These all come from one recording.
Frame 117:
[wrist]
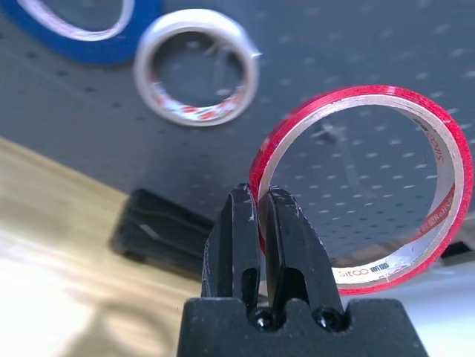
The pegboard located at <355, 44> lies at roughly 21.5 cm from the camera.
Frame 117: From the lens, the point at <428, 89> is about 23.8 cm away.
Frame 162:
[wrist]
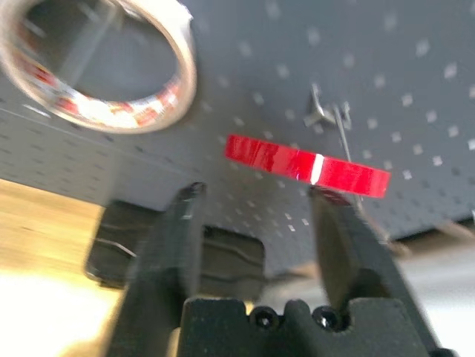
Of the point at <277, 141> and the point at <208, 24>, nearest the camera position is the point at <208, 24>.
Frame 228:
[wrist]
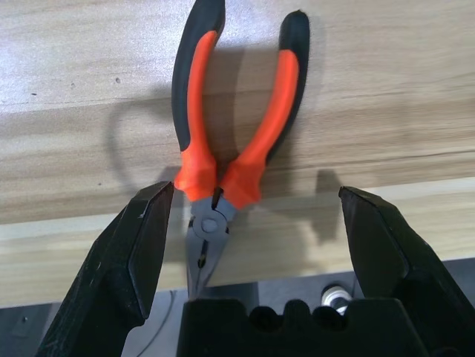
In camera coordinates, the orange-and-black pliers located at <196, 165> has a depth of 14.2 cm.
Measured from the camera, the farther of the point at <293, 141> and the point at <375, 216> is the point at <293, 141>.
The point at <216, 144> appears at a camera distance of 15.9 cm.
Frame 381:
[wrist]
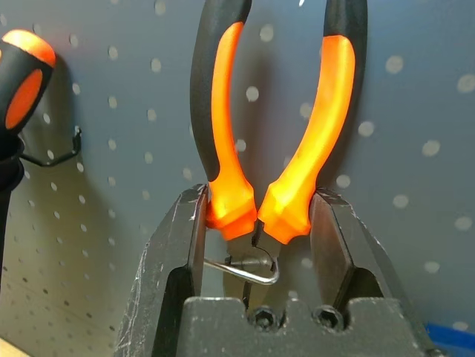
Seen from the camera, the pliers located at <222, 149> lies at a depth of 11.5 cm.
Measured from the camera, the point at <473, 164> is 10.8 cm away.
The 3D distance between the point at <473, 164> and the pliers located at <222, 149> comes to 9.5 cm.
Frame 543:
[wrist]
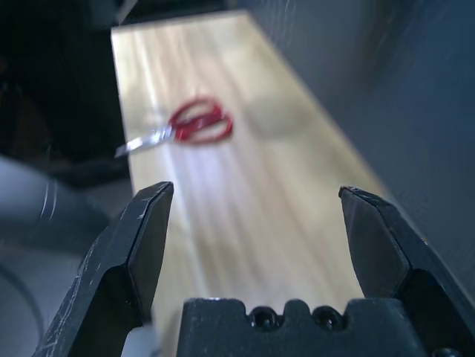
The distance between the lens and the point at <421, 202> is 30.9 cm.
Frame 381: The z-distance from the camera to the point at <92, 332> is 27.0 cm.
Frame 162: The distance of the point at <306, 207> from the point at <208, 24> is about 21.6 cm.
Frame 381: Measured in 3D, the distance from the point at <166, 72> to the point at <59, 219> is 15.0 cm.
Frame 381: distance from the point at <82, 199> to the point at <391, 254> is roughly 18.8 cm
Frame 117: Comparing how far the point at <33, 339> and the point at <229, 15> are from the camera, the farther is the point at <33, 339>.
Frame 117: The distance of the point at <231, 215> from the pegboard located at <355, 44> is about 18.4 cm.
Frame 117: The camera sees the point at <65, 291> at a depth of 31.4 cm.
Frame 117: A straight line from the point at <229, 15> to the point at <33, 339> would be 34.0 cm long.
